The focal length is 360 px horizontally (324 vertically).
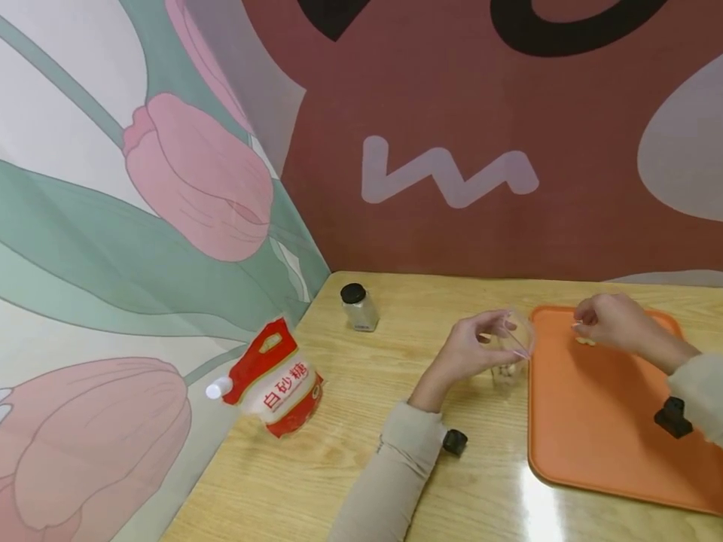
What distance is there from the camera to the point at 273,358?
501mm

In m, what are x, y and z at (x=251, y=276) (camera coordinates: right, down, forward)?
(-0.184, 0.011, 0.627)

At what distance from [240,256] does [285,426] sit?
29.8cm

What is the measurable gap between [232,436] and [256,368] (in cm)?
19.2

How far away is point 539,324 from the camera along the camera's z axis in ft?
1.888

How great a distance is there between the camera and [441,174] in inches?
21.54

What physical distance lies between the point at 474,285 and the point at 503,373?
0.759 ft

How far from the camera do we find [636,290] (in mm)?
571

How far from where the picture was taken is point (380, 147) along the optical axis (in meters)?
0.555

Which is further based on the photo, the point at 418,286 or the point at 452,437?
the point at 418,286

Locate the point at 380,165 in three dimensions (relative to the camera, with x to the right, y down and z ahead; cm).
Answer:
(3.2, -19.1, 58.2)

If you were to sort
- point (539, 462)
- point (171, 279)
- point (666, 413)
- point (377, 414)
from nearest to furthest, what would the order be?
point (666, 413)
point (539, 462)
point (171, 279)
point (377, 414)

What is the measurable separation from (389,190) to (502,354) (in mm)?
351

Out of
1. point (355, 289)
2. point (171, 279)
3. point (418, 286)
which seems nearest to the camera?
point (171, 279)

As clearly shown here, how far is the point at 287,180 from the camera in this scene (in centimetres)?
68.4

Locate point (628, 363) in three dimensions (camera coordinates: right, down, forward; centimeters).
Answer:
(39.3, 15.3, 48.2)

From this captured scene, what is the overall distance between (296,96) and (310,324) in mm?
453

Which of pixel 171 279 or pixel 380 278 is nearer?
pixel 171 279

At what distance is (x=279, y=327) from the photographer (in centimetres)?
49.8

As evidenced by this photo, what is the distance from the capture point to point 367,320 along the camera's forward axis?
660 mm

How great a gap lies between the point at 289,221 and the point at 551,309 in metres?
0.523

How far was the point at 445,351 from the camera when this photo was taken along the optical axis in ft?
1.511

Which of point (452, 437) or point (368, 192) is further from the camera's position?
point (368, 192)
